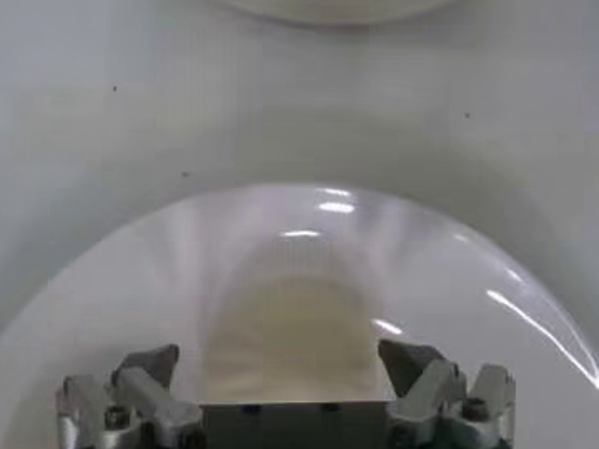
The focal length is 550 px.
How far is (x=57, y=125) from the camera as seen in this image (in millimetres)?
277

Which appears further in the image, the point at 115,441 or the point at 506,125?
the point at 506,125

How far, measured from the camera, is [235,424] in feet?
0.502

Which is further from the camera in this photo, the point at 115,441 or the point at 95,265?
the point at 95,265

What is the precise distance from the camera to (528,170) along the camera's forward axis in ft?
0.988

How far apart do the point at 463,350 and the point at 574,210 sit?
10.1 cm

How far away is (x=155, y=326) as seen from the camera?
25.0 centimetres

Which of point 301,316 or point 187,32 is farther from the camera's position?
point 187,32

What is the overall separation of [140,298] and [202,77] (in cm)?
12.2

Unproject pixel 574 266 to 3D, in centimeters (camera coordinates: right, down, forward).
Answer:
(14.3, 2.2, 29.4)

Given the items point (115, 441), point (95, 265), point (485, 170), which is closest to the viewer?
point (115, 441)

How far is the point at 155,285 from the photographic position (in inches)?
9.84

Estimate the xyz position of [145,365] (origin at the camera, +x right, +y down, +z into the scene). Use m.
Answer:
(-0.053, 0.048, 0.183)

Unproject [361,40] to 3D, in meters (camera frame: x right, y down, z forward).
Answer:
(0.034, -0.100, 0.305)

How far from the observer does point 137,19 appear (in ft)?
0.957

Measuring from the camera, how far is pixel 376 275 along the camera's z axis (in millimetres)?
268

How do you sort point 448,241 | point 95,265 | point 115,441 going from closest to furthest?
point 115,441 < point 95,265 < point 448,241

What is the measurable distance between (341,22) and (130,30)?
4.49 inches

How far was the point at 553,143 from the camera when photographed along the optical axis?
306 mm

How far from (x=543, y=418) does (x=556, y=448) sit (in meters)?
0.015

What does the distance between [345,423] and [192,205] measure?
133 mm

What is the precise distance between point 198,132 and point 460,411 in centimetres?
19.1

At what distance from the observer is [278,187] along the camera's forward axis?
258 millimetres
